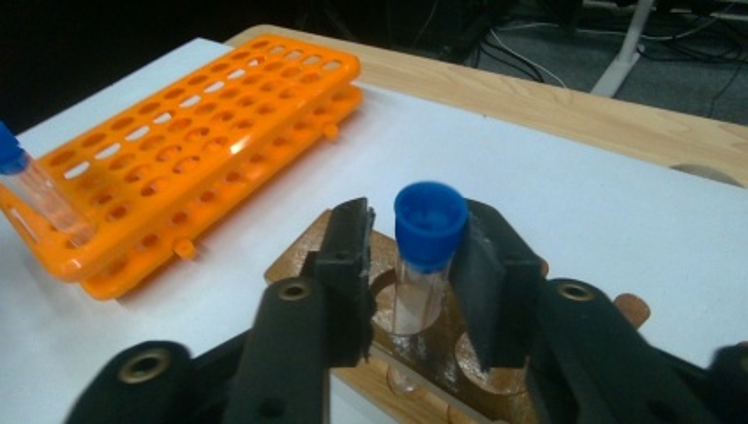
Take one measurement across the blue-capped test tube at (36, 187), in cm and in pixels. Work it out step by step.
Physical span ≈ 1.5 cm
Edge pixels: (24, 199), (49, 177)
Span in pixels = √((49 - 24)² + (199 - 177)²) = 33 px
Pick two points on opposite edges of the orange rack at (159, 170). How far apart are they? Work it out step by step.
Physical span ≈ 23.2 cm
Edge pixels: (34, 252), (356, 73)
Span in pixels = √((356 - 34)² + (252 - 73)²) = 368 px
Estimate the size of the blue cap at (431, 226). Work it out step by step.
Physical span ≈ 1.8 cm
Edge pixels: (431, 182), (431, 271)
Span in pixels = 271 - 182 = 89 px
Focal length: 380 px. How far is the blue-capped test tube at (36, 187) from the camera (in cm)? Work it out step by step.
Depth = focal length × physical span / span in pixels = 380 × 1.5 / 33 = 17.3 cm
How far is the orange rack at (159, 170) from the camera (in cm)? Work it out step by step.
Depth = focal length × physical span / span in pixels = 380 × 23.2 / 368 = 24.0 cm
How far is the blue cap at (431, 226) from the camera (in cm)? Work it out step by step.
Depth = focal length × physical span / span in pixels = 380 × 1.8 / 89 = 7.7 cm
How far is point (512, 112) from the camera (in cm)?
33.8
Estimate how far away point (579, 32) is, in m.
1.622
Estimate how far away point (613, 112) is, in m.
0.320
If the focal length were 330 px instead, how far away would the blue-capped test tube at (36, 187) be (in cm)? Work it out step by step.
Depth = focal length × physical span / span in pixels = 330 × 1.5 / 33 = 15.0 cm
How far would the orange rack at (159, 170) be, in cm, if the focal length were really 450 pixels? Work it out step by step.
Depth = focal length × physical span / span in pixels = 450 × 23.2 / 368 = 28.4 cm
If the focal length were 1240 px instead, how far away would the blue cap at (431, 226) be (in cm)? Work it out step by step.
Depth = focal length × physical span / span in pixels = 1240 × 1.8 / 89 = 25.1 cm
